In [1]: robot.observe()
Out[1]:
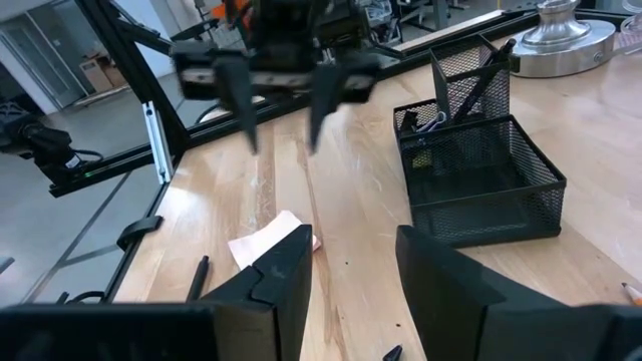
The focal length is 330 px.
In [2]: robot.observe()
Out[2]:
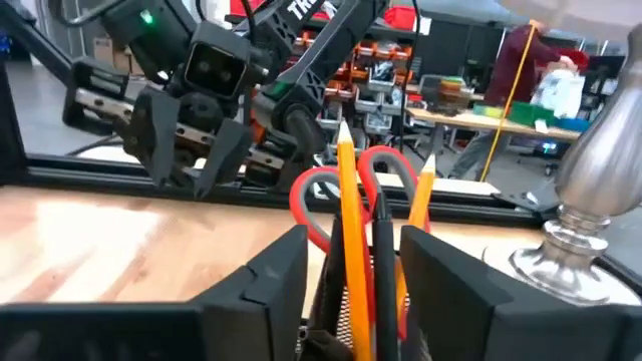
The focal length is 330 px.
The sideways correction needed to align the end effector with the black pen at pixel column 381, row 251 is fourteen millimetres right.
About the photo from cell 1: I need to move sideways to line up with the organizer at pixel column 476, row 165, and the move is one hundred forty-three millimetres right.
